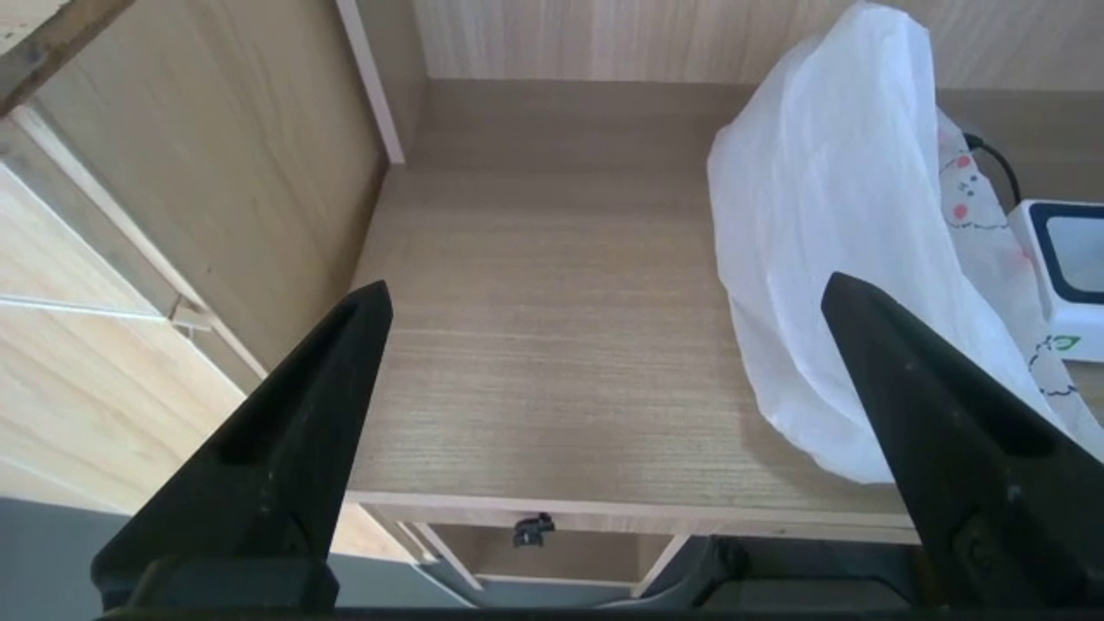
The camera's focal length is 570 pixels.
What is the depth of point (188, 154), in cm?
31.5
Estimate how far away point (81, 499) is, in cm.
86.0
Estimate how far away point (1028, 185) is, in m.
0.53
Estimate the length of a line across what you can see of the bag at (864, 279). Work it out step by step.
Actual size ≈ 22.0 cm
Edges: (737, 334), (1005, 219)
Apparent size = √((1005 - 737)² + (334 - 219)²) = 292 px
